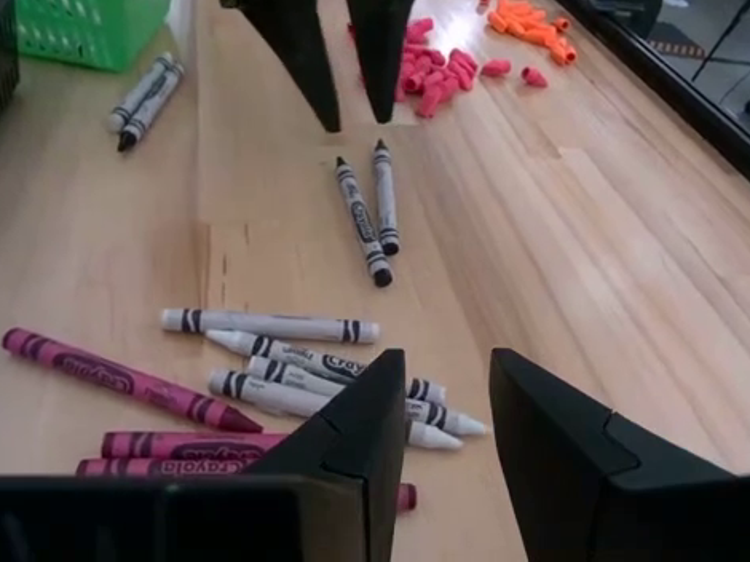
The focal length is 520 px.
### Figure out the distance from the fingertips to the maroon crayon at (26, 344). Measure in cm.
15.1

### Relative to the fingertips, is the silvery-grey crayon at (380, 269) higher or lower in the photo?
higher

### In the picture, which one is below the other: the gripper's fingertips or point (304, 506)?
point (304, 506)

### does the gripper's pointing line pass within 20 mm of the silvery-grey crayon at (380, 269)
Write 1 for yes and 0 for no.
0

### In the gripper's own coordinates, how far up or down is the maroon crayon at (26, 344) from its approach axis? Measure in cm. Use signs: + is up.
-2.6

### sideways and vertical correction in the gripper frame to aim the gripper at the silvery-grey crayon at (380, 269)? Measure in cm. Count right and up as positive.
[-2.1, -2.2]

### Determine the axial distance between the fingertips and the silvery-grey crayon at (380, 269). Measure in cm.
12.1

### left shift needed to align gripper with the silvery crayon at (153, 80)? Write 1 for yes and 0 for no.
1

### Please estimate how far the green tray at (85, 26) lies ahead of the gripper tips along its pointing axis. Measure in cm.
21.0

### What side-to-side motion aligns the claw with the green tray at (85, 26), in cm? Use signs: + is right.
-18.2

